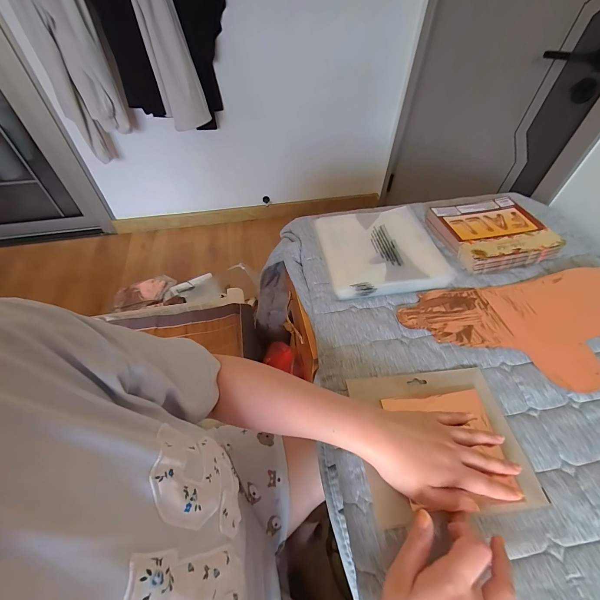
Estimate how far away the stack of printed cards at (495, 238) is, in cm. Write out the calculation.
Endpoints: (426, 212), (564, 244)
Real span ~ 28.9 cm
Span in pixels = sqrt((564 - 426)**2 + (244 - 212)**2) = 142 px
Focal length ~ 290 px
Depth = focal length * real span / span in pixels = 290 * 28.9 / 142 = 59.0 cm
